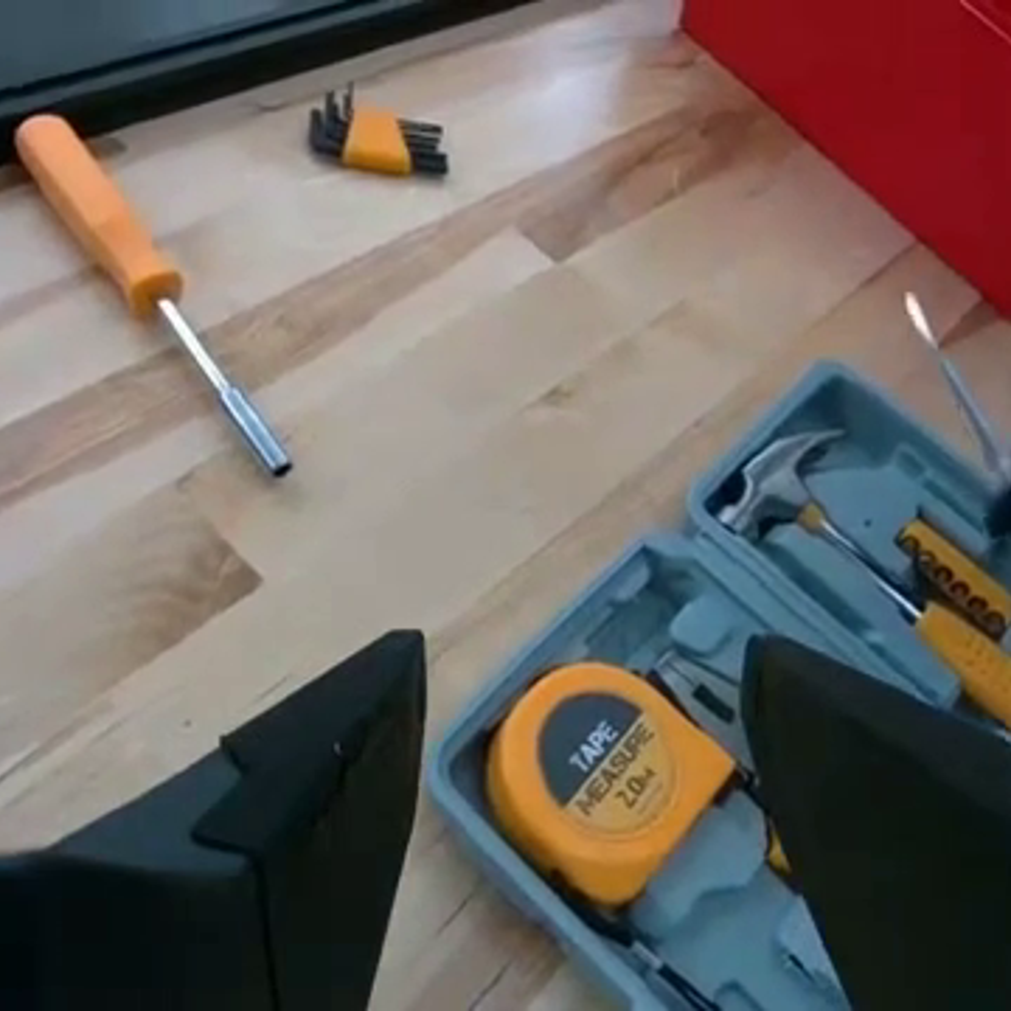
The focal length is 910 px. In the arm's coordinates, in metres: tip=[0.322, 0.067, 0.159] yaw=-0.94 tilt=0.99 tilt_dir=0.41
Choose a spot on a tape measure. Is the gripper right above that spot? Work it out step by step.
Tape measure: at (608, 773)
Where the gripper would land: (368, 927)
Offset right in the image ≈ 0.059 m
Offset up in the image ≈ 0.038 m
Image right, in the arm's axes = (cos(yaw), sin(yaw)) = (cos(-0.94), sin(-0.94)) = (0.590, -0.808)
Image up, in the arm's axes = (-sin(yaw), cos(yaw)) = (0.808, 0.590)
Move = offset right * image right + offset up * image up = 0.059 * (0.590, -0.808) + 0.038 * (0.808, 0.590) = (0.066, -0.025) m
Target = tip + move = (0.322, 0.067) + (0.066, -0.025) = (0.388, 0.042) m
Distance to move = sqrt(0.066^2 + (-0.025)^2) = 0.071 m
Lined up (within 0.02 m)? 0.071 >= 0.02, so no
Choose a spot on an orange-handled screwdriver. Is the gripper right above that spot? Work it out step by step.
Orange-handled screwdriver: at (77, 186)
Where the gripper would land: (368, 927)
Offset right in the image ≈ -0.130 m
Offset up in the image ≈ 0.231 m
Image right, in the arm's axes = (cos(yaw), sin(yaw)) = (cos(-0.94), sin(-0.94)) = (0.590, -0.808)
Image up, in the arm's axes = (-sin(yaw), cos(yaw)) = (0.808, 0.590)
Move = offset right * image right + offset up * image up = -0.130 * (0.590, -0.808) + 0.231 * (0.808, 0.590) = (0.110, 0.241) m
Target = tip + move = (0.322, 0.067) + (0.110, 0.241) = (0.432, 0.308) m
Distance to move = sqrt(0.110^2 + 0.241^2) = 0.265 m
Lined up (within 0.02 m)? 0.265 >= 0.02, so no
